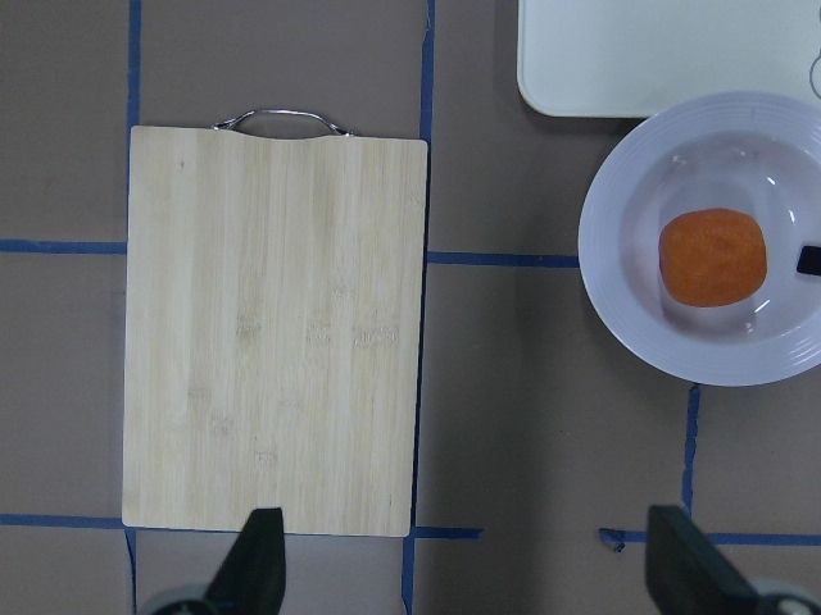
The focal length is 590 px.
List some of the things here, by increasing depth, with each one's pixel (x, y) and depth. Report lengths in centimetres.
- orange sponge: [716, 256], 44.5 cm
- white plate: [756, 154], 47.3 cm
- wooden cutting board: [275, 286], 49.2 cm
- white tray: [595, 58], 49.2 cm

